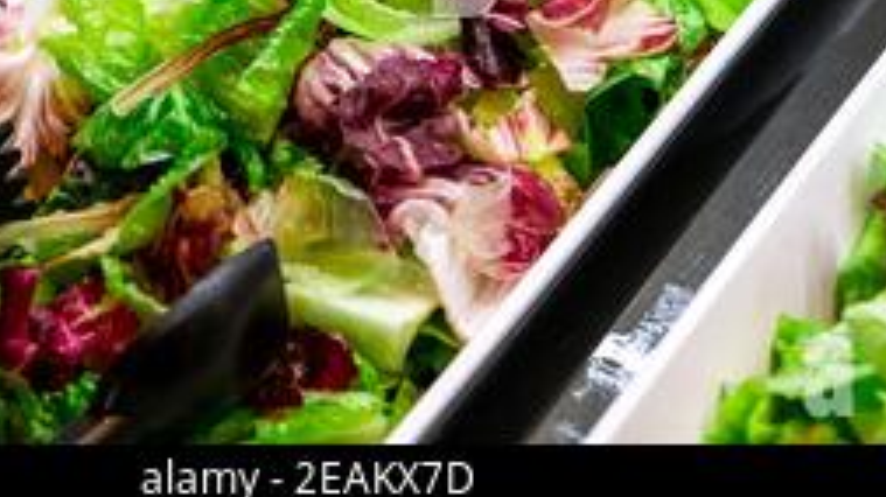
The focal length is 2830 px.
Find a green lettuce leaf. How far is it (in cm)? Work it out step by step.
Pixel: (348, 267)
Edges: (285, 180), (404, 362)
Size in pixels = √((404 - 285)² + (362 - 180)²) = 217 px
Actual size ≈ 5.8 cm
Distance = focal length · actual size / size in pixels = 2830 · 5.8 / 217 = 75.6 cm
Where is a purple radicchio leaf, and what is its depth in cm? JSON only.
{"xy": [22, 96], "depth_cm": 80.8}
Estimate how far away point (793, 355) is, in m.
0.726
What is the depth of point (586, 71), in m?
0.782
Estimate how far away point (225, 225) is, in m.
0.752
